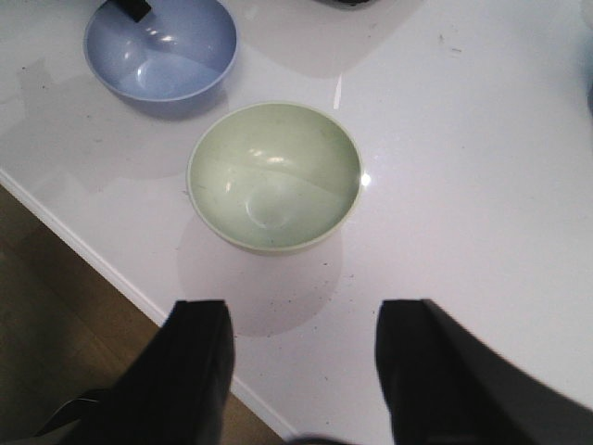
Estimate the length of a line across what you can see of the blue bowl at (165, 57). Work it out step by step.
Physical size ≈ 13.5 cm
Edges: (84, 50), (235, 50)
Apparent size = 235 − 84 = 151 px
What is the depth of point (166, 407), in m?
0.078
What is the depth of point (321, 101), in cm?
45.3
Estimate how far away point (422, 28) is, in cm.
50.3
